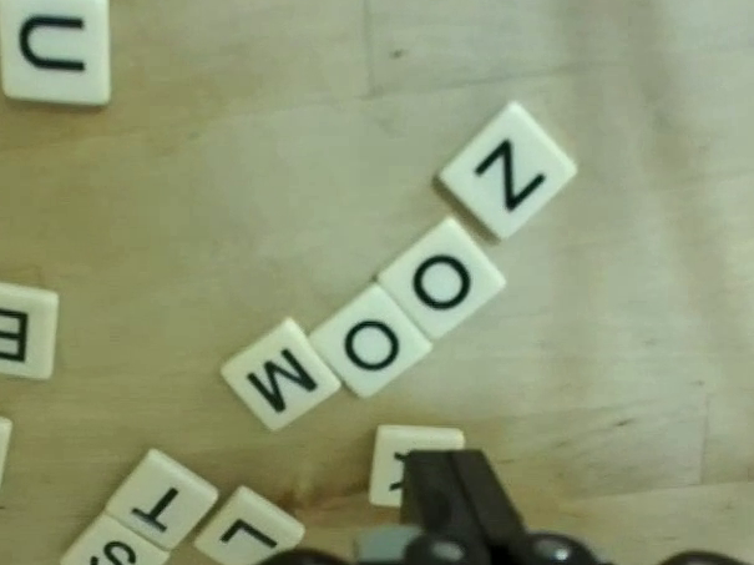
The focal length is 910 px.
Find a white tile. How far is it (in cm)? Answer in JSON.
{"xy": [504, 176], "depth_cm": 17.0}
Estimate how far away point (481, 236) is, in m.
0.18
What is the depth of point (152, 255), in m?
0.18
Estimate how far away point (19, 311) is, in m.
0.18
